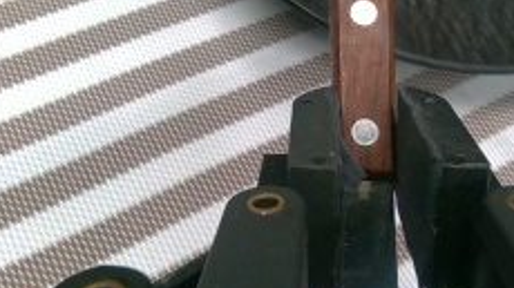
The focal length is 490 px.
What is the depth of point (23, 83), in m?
0.164
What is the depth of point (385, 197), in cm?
9.4
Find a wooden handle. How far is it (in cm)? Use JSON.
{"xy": [358, 39], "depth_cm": 9.8}
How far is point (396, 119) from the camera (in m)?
0.099
